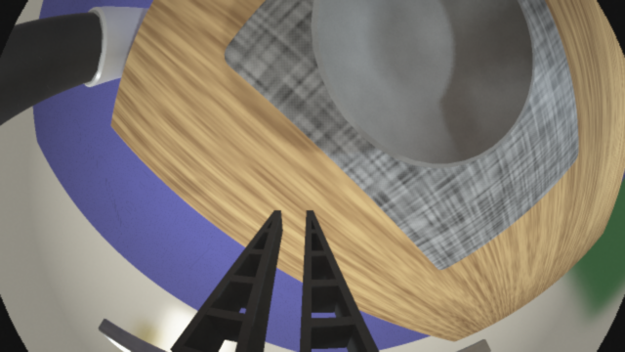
how far between the bowl seen at (427, 73) and pixel (238, 4)
A) 6.6 cm
B) 3.3 cm
C) 13.4 cm
Answer: C)
What's the range from the camera to the bowl seen at (427, 73)?
A) 15.7 cm
B) 11.0 cm
Answer: B)
Could you figure out which of pixel (146, 177) and pixel (432, 83) is farther away?
A) pixel (432, 83)
B) pixel (146, 177)
Answer: B)
Distance of pixel (238, 4) from the lens?
A) 10.1 cm
B) 2.9 cm
C) 5.4 cm
Answer: A)
Camera distance of pixel (213, 210)?
A) 19.9 cm
B) 9.8 cm
Answer: A)
Distance from camera to pixel (328, 38): does it exceed 20 cm?
A) No
B) Yes
Answer: A)
